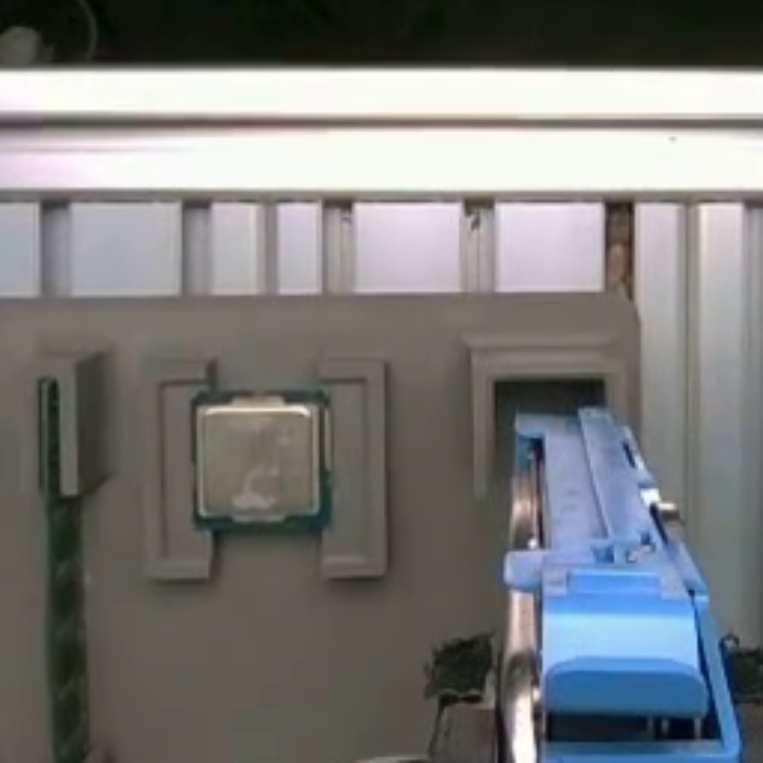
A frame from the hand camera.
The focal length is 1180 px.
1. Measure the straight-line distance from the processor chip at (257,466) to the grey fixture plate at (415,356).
About 51 mm
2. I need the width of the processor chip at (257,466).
About 36 mm
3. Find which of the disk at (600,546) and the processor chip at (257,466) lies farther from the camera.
The processor chip
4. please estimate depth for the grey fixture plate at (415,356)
About 325 mm
